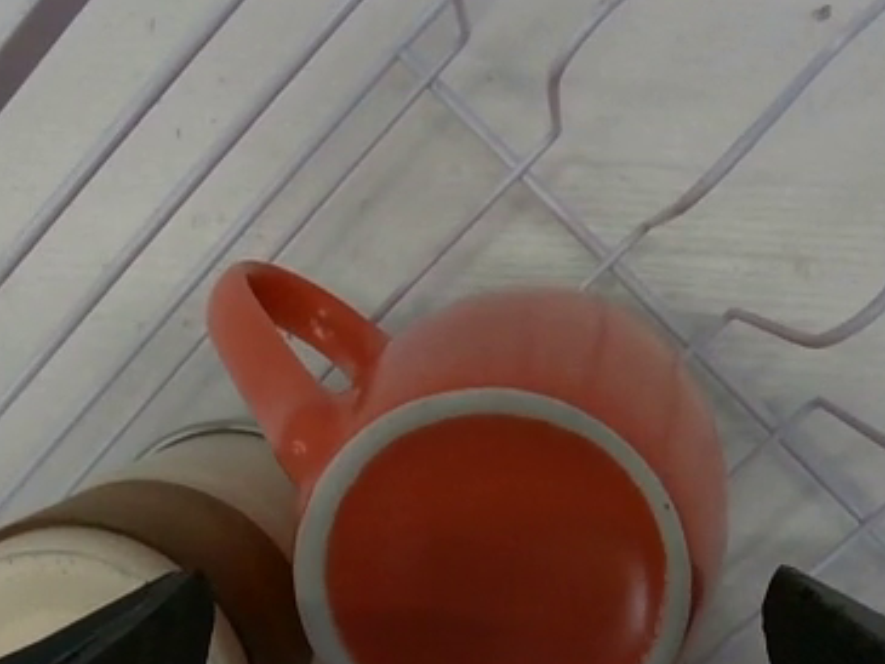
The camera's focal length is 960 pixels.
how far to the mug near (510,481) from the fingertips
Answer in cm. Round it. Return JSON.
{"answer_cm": 2}

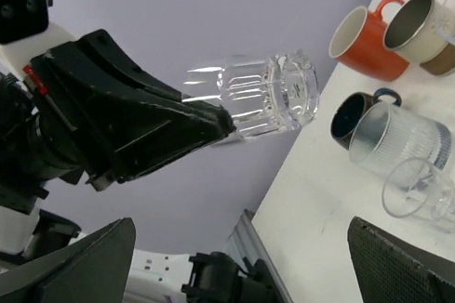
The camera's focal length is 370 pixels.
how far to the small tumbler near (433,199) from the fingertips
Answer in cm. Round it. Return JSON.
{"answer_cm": 29}

